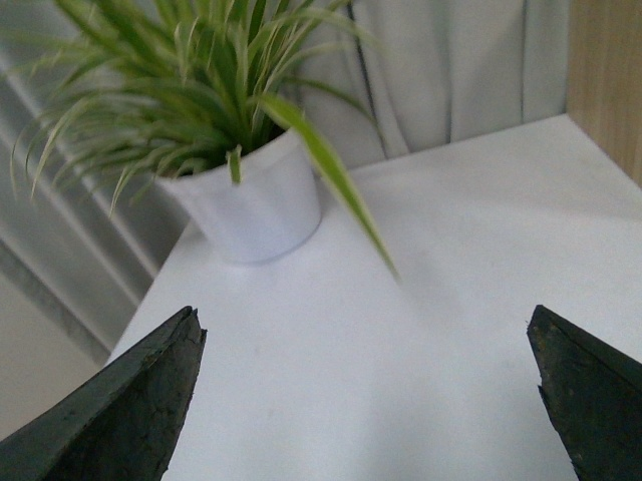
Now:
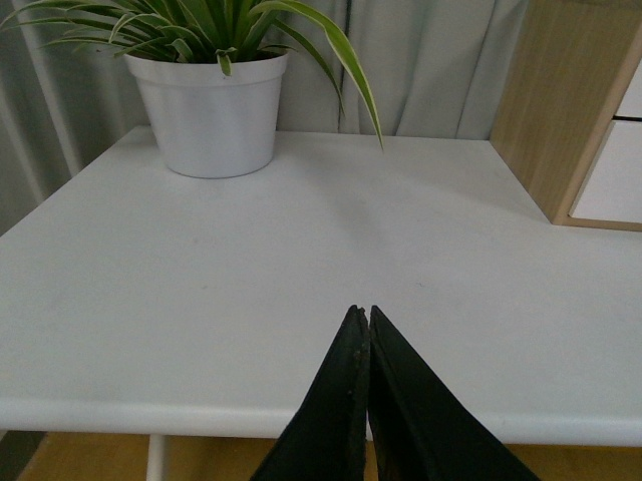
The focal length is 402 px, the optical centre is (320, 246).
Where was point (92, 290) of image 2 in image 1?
hidden
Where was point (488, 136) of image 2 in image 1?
[563, 108]
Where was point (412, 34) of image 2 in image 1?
[436, 33]
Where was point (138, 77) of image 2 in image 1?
[171, 195]
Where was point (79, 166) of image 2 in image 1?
[156, 269]
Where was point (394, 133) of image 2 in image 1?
[448, 140]
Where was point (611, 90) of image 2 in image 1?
out of view
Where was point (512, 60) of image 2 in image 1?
[570, 15]
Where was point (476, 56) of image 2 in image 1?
[521, 28]
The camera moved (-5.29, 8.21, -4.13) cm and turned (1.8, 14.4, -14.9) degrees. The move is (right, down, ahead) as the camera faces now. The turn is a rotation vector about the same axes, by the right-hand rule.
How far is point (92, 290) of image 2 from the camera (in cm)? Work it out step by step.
Same point in image 1: hidden, so can't triangulate
Depth by eye ≈ 31.9 cm
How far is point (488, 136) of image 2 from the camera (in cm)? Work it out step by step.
Same point in image 1: (563, 108)
Lens distortion: small
With the camera's turn undone = (563, 108) rotated by (-1.8, -14.4, 14.9) degrees = (462, 183)
Disparity in y = 183 - 136 = 47 px
Pixels from centre = 183 - 246 = -63 px
Depth = (focal length * move down - pixels from centre * move ahead) / disparity = (402 * 8.21 - (-63) * (-4.13)) / 47 = (3300.42 - 260.19) / 47 = 3040.23 / 47 = 64.7 cm
